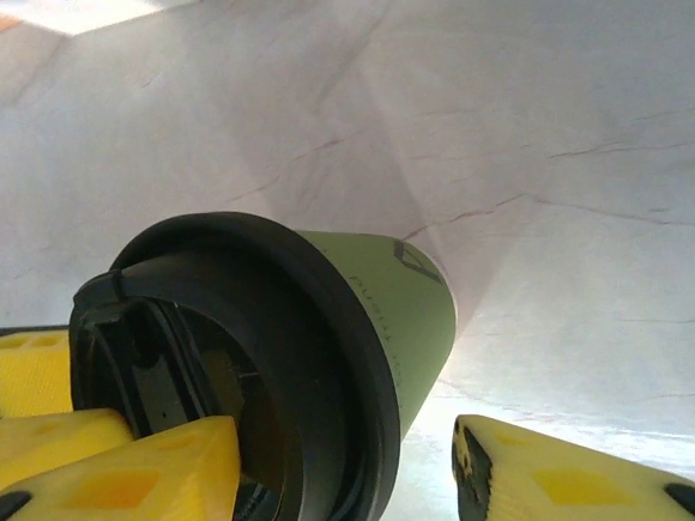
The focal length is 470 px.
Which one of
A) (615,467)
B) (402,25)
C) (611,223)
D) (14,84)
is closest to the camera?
(615,467)

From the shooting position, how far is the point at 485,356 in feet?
0.62

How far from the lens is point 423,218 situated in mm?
194

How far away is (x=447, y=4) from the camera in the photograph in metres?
0.18

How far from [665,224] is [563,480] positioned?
0.12 meters

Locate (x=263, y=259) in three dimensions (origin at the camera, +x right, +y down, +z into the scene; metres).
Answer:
(-0.018, 0.000, 0.099)

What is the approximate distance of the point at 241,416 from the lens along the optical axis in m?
0.10

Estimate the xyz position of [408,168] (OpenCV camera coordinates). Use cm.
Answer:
(2.5, -3.8, 19.5)

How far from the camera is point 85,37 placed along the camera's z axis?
0.916 feet

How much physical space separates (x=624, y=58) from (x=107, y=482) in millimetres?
183

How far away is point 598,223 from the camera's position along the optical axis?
0.17 metres

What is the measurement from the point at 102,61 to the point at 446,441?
11.04 inches

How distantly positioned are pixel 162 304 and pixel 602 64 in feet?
0.52

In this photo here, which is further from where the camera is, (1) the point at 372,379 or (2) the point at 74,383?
(2) the point at 74,383

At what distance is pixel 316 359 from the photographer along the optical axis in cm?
8.7

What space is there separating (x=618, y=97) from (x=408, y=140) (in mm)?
75

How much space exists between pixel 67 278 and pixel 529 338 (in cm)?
29.4

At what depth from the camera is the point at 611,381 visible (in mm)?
168

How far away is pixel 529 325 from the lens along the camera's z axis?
17.9 centimetres

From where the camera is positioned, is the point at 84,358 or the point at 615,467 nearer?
the point at 615,467

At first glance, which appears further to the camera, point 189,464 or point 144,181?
point 144,181

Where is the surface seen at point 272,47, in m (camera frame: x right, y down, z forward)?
(-0.035, -0.100, 0.219)

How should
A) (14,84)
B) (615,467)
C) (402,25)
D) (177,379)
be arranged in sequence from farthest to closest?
(14,84) > (402,25) > (177,379) > (615,467)
